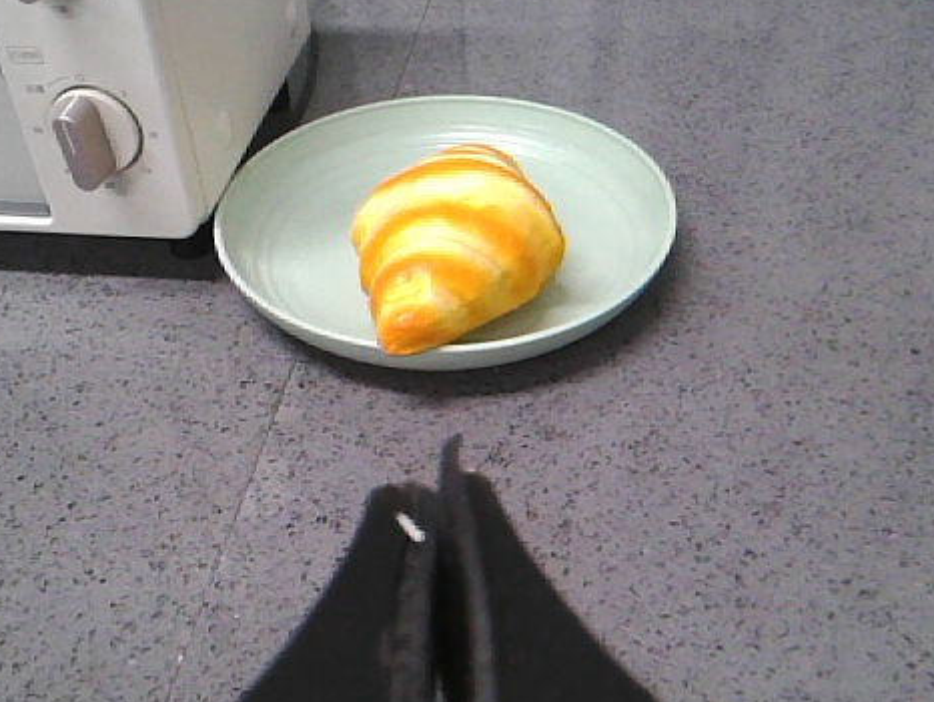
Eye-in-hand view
Question: To centre the plate at pixel <285, 211>, which direction would be counterproductive to pan, right or left?
Answer: right

Question: If you had to point to where the plate at pixel <285, 211> is, would you point left or right of centre?
Answer: left

